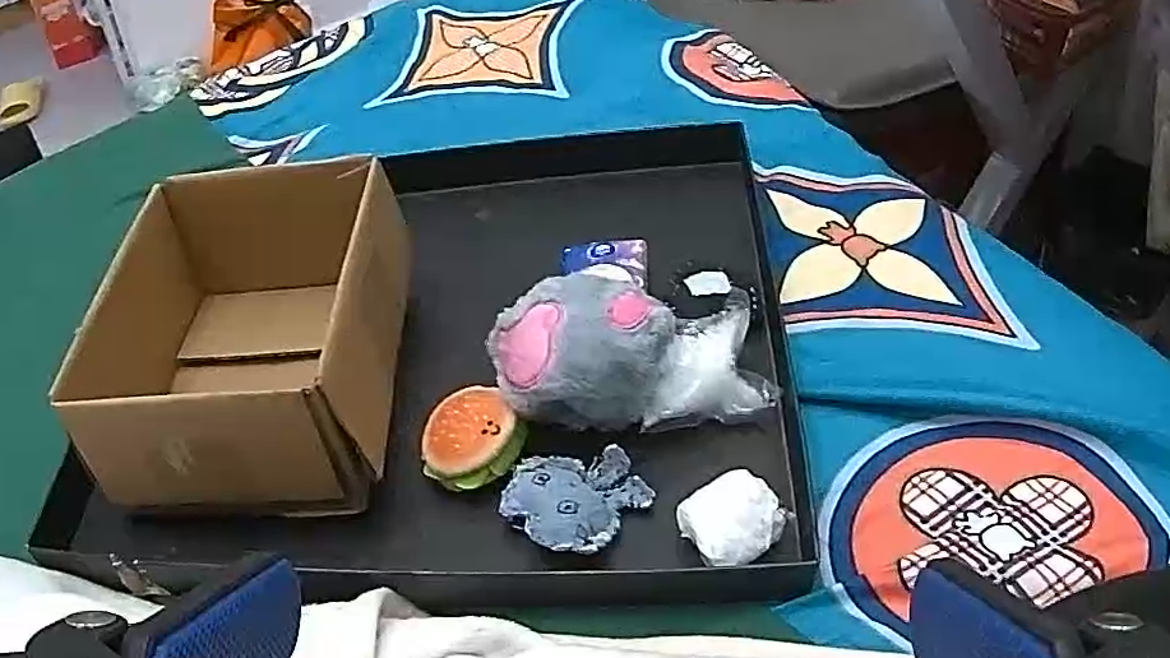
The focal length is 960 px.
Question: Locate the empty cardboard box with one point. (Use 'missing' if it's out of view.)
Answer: (x=220, y=436)

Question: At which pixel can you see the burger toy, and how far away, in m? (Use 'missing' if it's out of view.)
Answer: (x=471, y=436), 0.450 m

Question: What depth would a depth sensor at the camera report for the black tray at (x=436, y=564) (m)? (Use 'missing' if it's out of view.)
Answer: 0.429 m

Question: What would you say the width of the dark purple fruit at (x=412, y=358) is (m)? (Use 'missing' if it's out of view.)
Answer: missing

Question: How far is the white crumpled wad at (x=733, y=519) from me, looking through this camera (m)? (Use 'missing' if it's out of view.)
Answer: 0.409 m

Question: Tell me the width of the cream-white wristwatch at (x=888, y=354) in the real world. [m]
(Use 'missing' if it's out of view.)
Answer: missing

